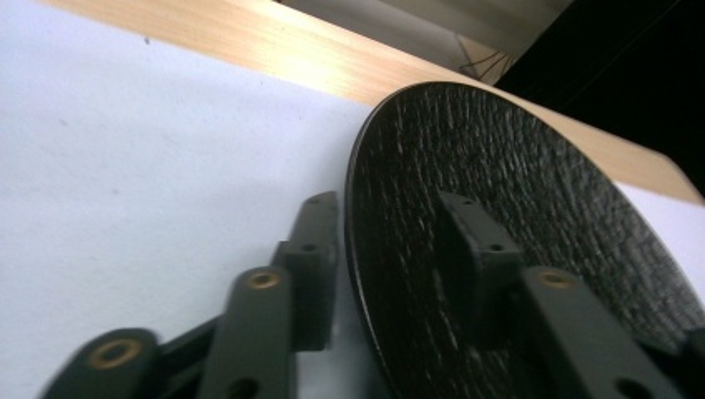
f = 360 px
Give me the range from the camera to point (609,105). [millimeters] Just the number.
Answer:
1194
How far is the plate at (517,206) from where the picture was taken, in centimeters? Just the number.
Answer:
18.4
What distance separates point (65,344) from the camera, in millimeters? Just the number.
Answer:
81
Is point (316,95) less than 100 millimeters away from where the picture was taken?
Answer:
No.
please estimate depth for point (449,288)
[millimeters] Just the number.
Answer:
91
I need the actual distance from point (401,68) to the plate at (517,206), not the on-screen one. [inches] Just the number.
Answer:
5.5
